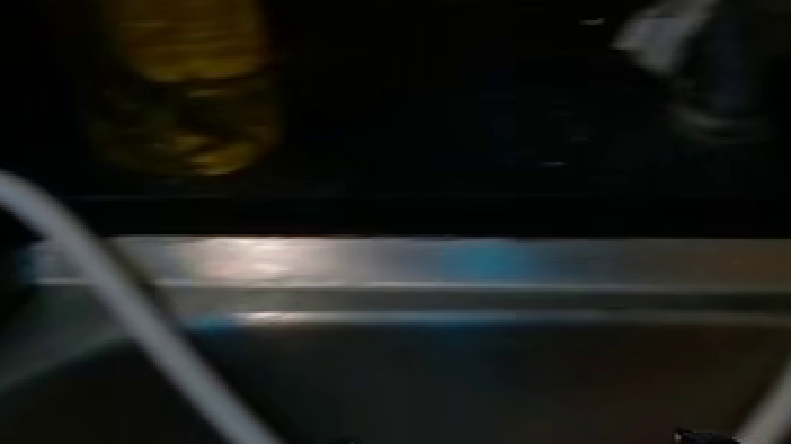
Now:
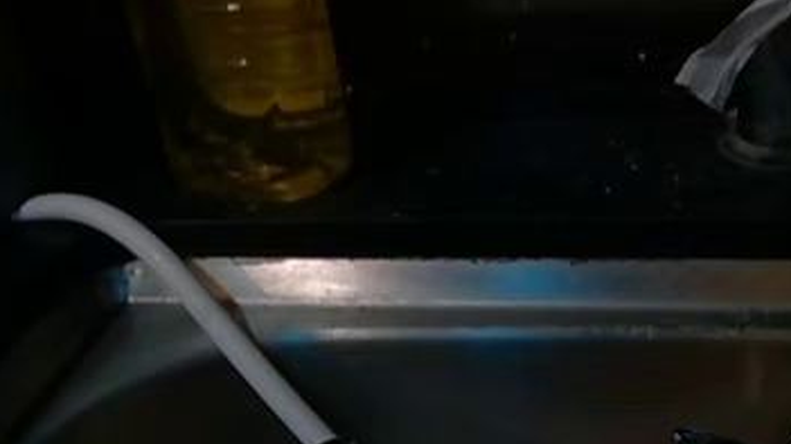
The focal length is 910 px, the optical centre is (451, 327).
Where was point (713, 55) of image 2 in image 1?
[663, 17]
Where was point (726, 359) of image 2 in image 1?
[678, 344]
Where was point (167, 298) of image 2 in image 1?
[80, 280]
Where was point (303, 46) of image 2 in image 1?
[226, 6]
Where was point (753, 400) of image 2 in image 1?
[706, 386]
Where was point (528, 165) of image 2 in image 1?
[470, 138]
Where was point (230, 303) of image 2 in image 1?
[151, 285]
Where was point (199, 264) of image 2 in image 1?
[117, 243]
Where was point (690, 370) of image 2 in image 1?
[640, 356]
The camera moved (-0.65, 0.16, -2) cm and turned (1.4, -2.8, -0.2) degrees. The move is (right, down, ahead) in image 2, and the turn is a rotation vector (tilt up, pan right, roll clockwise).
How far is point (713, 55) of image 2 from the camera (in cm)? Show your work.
Match in image 1: (663, 17)
Lens distortion: small
Without the rotation = (663, 17) rotated by (-1.4, 2.8, 0.2) degrees = (710, 39)
Disparity in y = 39 - 55 = -16 px
Pixels from centre = 39 - 327 = -288 px
Depth = (focal length * move down - pixels from centre * move ahead) / disparity = (910 * 0.16 - (-288) * (-2)) / (-16) = (145.6 - 576) / (-16) = -430.4 / (-16) = 26.9 cm
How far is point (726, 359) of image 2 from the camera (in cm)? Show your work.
Match in image 1: (678, 344)
Lens distortion: small
Without the rotation = (678, 344) rotated by (-1.4, 2.8, 0.2) degrees = (726, 368)
Disparity in y = 368 - 359 = 9 px, too small to triangulate
Depth by eye: about 30.4 cm
